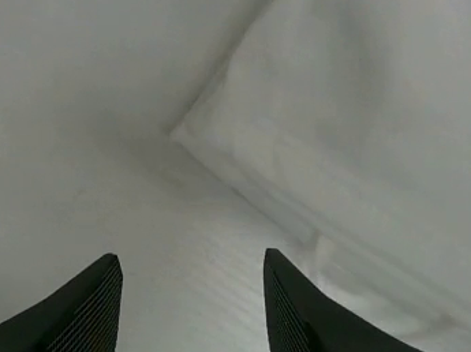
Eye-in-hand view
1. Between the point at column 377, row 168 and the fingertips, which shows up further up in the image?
The point at column 377, row 168
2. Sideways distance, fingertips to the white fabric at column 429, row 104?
Right: 8.2 centimetres
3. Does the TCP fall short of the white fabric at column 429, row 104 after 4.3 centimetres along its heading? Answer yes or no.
Yes
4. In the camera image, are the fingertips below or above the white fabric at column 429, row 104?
Below
